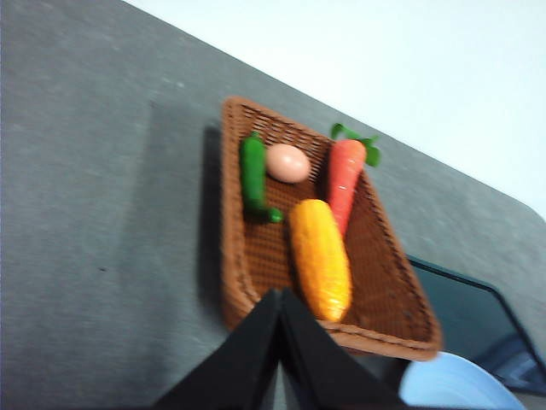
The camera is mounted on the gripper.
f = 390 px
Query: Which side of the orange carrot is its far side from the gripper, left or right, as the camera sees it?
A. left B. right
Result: B. right
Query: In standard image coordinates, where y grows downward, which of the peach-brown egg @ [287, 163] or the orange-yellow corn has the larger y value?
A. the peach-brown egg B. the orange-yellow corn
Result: B. the orange-yellow corn
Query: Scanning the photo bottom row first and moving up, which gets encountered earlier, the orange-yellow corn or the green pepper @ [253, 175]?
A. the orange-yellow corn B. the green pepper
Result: A. the orange-yellow corn
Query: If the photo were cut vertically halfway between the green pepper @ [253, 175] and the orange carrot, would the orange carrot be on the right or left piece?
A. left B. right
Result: B. right
